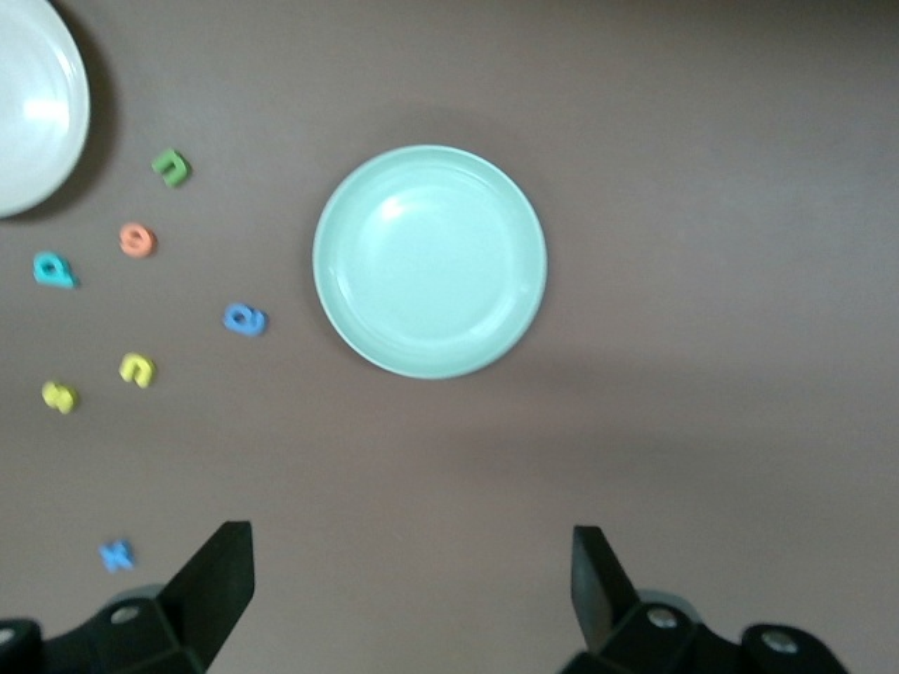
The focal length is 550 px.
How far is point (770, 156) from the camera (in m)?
0.49
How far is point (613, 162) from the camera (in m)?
0.48
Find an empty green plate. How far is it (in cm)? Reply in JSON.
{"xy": [429, 260], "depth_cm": 48.8}
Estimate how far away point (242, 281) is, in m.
0.49
